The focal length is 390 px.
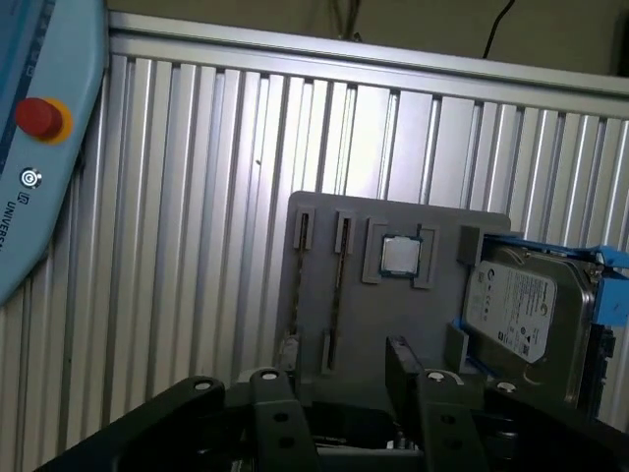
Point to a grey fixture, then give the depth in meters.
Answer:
(393, 325), 0.362 meters

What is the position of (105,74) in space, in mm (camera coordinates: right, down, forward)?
(-186, -148, 341)

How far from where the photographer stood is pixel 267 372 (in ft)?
0.379

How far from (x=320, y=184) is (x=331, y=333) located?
13.6 cm

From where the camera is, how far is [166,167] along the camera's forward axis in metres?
0.353

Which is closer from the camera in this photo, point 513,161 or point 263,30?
point 263,30

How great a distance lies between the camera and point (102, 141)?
1.147 ft

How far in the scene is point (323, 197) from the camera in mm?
350

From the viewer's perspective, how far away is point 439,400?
3.81 inches

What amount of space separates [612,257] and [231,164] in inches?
11.40

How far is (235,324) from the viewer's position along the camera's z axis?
0.367 metres

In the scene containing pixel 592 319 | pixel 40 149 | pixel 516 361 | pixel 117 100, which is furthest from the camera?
pixel 117 100

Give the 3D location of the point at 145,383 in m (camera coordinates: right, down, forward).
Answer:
(-0.163, 0.138, 0.370)

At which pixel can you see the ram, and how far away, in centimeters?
(336, 285), 35.3 centimeters

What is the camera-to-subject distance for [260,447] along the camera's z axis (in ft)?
0.255

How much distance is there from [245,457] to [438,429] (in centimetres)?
5.7

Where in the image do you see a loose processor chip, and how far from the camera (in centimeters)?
[398, 254], 34.5 centimeters

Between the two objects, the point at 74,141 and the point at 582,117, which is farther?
the point at 582,117

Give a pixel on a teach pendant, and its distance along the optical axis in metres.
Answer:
(39, 147), 0.314 metres

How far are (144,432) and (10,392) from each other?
1.293 ft

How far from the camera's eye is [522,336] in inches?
10.55
